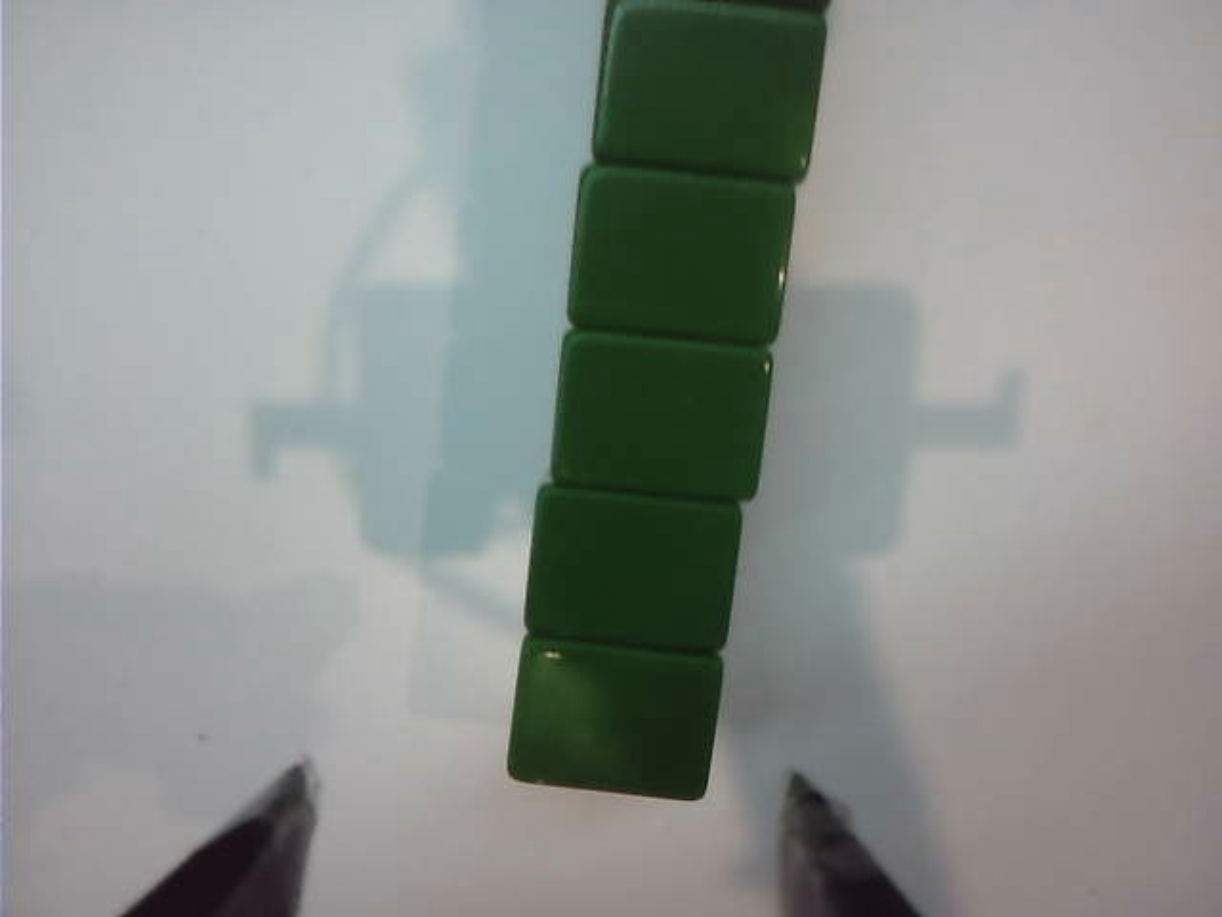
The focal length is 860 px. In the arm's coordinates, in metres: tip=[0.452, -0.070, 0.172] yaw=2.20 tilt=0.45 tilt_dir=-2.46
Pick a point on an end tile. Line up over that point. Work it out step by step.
End tile: at (615, 717)
Where the gripper would land: (593, 615)
Gap right in the image ~ 0.005 m
Gap up in the image ~ -0.022 m
Image right, in the arm's axes = (cos(yaw), sin(yaw)) = (cos(2.20), sin(2.20)) = (-0.589, 0.808)
Image up, in the arm's axes = (-sin(yaw), cos(yaw)) = (-0.808, -0.589)
Move = gap right * image right + gap up * image up = 0.005 * (-0.589, 0.808) + (-0.022) * (-0.808, -0.589) = (0.015, 0.017) m
New position = tip + move = (0.452, -0.070) + (0.015, 0.017) = (0.467, -0.053) m
Distance to move = sqrt(0.015**2 + 0.017**2) = 0.023 m
Lined up to begin with (within 0.02 m)? 0.023 >= 0.02, so no
